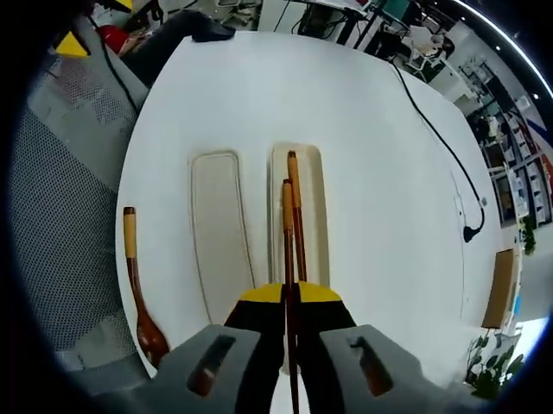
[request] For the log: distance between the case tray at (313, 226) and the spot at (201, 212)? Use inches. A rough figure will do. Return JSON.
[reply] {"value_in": 4}
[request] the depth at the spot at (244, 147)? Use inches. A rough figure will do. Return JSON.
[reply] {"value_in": 8}
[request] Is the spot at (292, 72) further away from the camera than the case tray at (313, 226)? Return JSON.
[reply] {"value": true}
